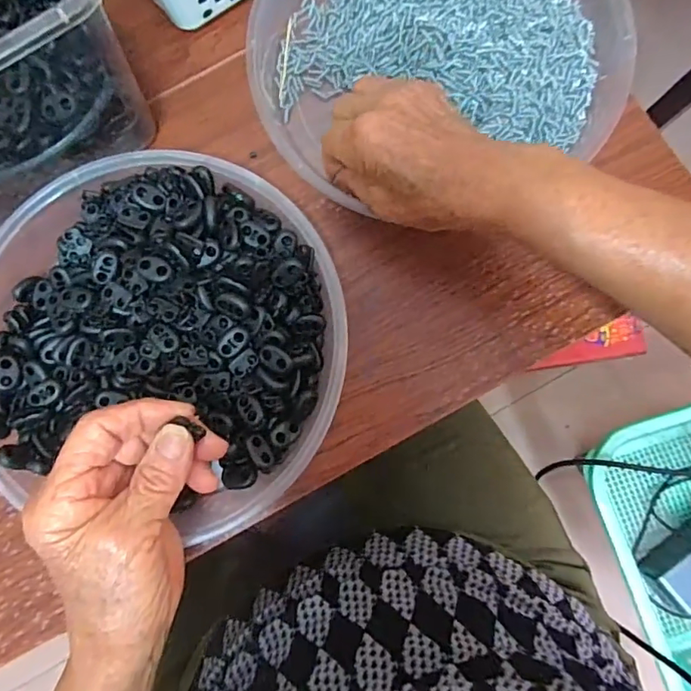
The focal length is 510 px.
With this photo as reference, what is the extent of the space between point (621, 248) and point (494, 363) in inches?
4.42

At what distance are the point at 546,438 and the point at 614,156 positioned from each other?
61.9 cm

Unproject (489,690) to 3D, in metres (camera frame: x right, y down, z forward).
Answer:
(0.062, 0.150, 0.241)

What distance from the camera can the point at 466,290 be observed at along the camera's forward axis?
336 mm

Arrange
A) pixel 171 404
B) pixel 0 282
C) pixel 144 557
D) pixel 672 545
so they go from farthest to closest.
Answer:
pixel 672 545 → pixel 0 282 → pixel 171 404 → pixel 144 557

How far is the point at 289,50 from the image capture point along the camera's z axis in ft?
1.119

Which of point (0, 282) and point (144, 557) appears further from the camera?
point (0, 282)

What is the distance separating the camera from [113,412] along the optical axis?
23.4 cm

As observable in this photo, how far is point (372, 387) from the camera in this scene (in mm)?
328

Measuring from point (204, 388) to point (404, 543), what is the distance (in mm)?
184

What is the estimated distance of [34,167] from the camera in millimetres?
292

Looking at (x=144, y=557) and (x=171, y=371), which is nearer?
(x=144, y=557)

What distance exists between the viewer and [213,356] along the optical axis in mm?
299

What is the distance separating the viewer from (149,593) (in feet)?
0.737

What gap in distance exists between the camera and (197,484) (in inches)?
10.27

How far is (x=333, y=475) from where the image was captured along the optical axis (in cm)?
32.8

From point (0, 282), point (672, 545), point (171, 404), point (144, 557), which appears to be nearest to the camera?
point (144, 557)

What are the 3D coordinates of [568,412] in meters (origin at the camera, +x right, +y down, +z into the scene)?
(0.365, 0.107, 0.888)

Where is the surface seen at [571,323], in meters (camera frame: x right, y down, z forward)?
(0.142, -0.015, 0.336)

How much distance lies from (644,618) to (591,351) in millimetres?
328

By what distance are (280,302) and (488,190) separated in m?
0.128

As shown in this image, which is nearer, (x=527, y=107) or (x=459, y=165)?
(x=459, y=165)

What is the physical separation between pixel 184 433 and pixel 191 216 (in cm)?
12.3
